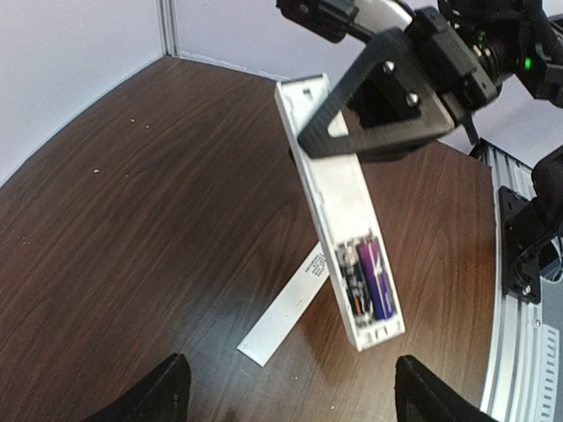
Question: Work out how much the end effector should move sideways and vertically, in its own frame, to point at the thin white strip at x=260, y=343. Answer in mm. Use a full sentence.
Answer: It's 27 mm to the left and 115 mm down in the gripper's frame.

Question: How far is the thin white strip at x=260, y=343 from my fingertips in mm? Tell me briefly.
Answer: It's 166 mm.

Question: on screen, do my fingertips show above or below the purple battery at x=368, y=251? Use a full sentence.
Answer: In the 2D image, the fingertips are below the purple battery at x=368, y=251.

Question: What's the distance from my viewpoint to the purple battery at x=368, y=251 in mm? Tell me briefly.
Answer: That's 146 mm.

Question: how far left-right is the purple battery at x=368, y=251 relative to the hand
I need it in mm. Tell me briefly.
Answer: 38 mm to the right, more or less.

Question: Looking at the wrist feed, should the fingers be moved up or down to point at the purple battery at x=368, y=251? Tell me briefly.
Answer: Should be up.

